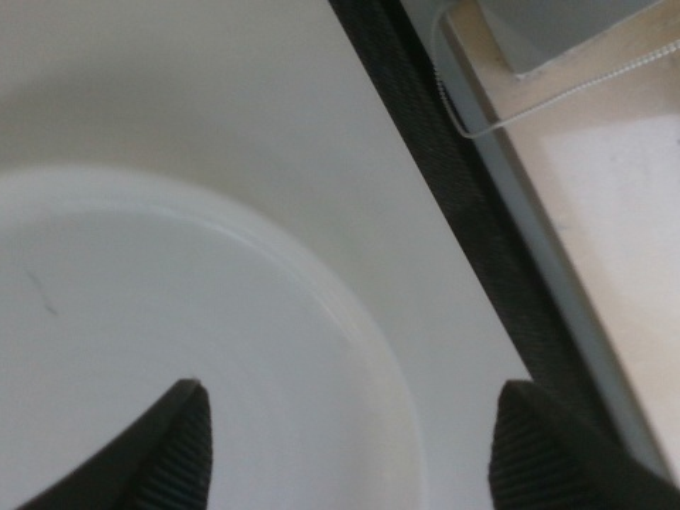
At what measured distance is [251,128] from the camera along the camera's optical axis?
189 millimetres

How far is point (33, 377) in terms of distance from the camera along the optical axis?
190mm

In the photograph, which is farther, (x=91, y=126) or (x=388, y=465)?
(x=388, y=465)

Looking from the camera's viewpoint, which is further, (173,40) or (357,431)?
(357,431)

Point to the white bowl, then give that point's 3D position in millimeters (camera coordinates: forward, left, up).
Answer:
[77,340], at (190, 78, -26)

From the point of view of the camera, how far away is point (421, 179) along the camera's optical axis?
197 millimetres

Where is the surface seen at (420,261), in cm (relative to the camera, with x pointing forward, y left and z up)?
(20.1, -2.5, -0.2)

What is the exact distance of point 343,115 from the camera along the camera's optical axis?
0.191 meters

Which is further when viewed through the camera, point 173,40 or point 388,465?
point 388,465

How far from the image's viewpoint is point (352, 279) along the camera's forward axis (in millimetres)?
199

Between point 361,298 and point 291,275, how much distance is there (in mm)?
23

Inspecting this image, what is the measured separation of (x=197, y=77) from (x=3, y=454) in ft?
0.421

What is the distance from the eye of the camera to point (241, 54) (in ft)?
0.611

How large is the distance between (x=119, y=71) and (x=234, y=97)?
34mm

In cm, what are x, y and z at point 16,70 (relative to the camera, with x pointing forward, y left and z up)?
(18.2, 9.3, 5.3)

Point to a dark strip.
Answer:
(459, 184)

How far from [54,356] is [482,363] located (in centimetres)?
13.2

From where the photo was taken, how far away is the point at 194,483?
0.106 m

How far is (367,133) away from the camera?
7.57 inches

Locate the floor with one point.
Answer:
(631, 213)
